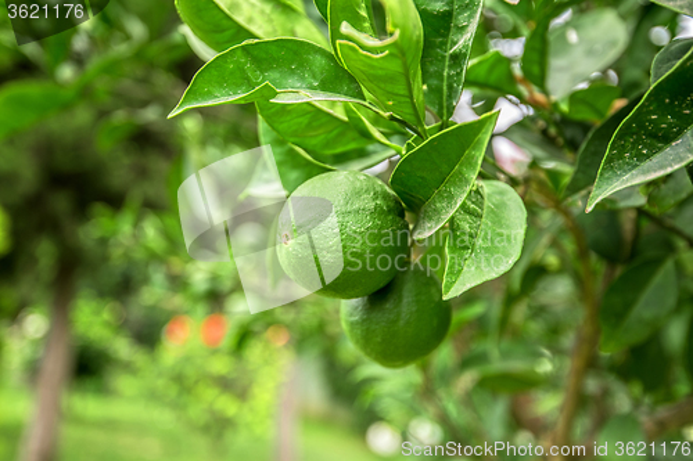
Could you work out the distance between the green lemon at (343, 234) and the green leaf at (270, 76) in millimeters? 75 millimetres
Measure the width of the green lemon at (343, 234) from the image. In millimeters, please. 57 millimetres
